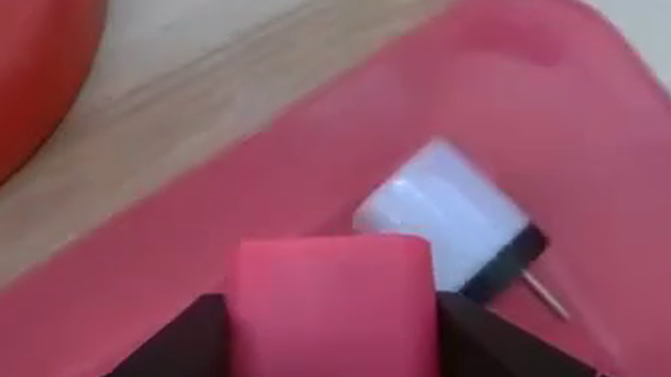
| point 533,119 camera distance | 0.19 meters |
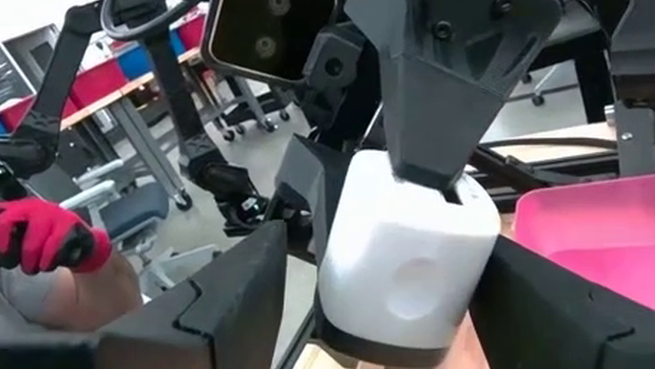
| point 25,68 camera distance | 3.60 meters |
